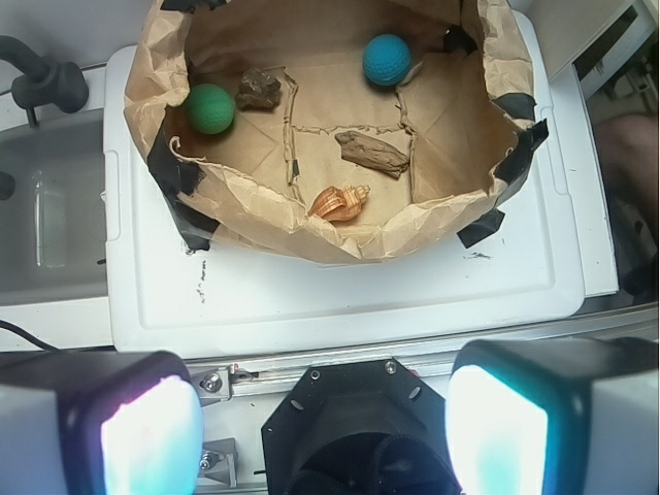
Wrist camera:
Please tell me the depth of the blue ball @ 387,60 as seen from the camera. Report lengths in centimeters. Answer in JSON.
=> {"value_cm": 27.3}
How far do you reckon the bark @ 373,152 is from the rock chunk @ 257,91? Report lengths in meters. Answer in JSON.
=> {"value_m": 0.111}
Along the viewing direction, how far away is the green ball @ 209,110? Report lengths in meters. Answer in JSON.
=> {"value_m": 0.275}
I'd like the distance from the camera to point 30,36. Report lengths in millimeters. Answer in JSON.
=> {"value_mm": 269}
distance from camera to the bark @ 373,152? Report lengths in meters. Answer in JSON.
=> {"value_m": 0.293}
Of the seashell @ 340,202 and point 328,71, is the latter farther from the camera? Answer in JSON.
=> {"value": true}
